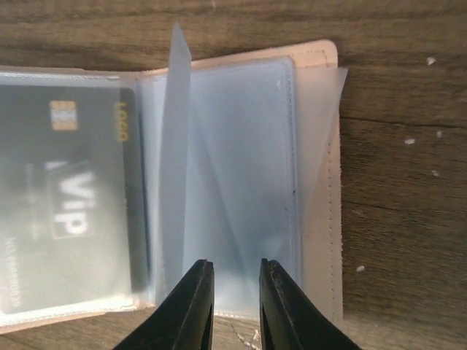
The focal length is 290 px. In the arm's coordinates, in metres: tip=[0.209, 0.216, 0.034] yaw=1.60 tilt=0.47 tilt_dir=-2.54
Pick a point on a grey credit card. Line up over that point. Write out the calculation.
Grey credit card: pixel (71, 200)
Where the gripper would land: (250, 257)
Offset right in the picture ≈ -0.065 m
Offset up in the picture ≈ 0.024 m
Picture right, in the arm's axes = (cos(yaw), sin(yaw)) = (cos(1.60), sin(1.60)) = (-0.029, 1.000)
Picture up, in the arm's axes = (-sin(yaw), cos(yaw)) = (-1.000, -0.029)
Move = offset right × picture right + offset up × picture up = -0.065 × (-0.029, 1.000) + 0.024 × (-1.000, -0.029) = (-0.022, -0.066) m
Goal = tip + move = (0.209, 0.216) + (-0.022, -0.066) = (0.187, 0.150) m
Distance to move = √((-0.022)² + (-0.066)²) = 0.070 m
Lined up before the move (within 0.02 m)? 0.070 ≥ 0.02, so no
